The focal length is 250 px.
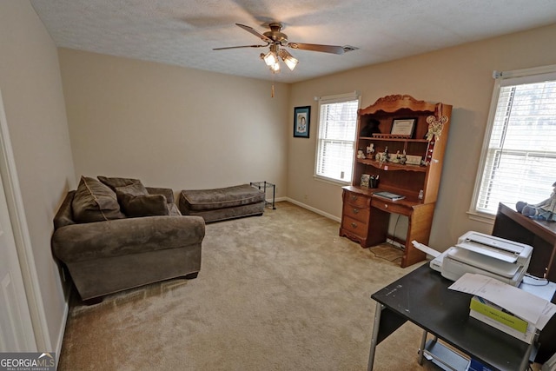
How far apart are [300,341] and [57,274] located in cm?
186

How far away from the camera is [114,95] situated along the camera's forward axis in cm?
350

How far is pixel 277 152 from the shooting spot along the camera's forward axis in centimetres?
514

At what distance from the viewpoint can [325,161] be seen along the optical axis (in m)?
4.45

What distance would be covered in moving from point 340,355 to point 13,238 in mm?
2006

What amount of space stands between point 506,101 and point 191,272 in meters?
3.41

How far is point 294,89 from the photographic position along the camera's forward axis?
4914 mm

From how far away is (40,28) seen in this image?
2.29 m

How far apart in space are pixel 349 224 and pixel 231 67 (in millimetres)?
2910

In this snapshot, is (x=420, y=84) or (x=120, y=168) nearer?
(x=420, y=84)

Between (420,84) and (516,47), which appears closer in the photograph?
(516,47)

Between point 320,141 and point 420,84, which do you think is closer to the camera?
point 420,84

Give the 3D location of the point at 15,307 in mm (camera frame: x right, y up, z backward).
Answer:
(-1284, -594, -1212)

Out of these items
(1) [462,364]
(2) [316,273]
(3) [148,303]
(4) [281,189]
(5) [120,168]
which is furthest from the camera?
(4) [281,189]

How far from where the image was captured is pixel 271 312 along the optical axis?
207 centimetres

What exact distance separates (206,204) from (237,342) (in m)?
2.38

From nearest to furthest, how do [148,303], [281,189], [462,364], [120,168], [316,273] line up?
[462,364], [148,303], [316,273], [120,168], [281,189]

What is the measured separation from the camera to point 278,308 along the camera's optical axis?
83.7 inches

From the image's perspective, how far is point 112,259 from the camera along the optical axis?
6.74ft

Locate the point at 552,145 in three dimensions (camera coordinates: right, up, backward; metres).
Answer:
(2.32, 0.34, -2.09)

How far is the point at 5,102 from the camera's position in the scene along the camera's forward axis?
1278mm

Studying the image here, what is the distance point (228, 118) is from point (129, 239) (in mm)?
2919

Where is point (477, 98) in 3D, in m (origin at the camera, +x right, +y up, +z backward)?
(2.00, 0.87, -2.49)
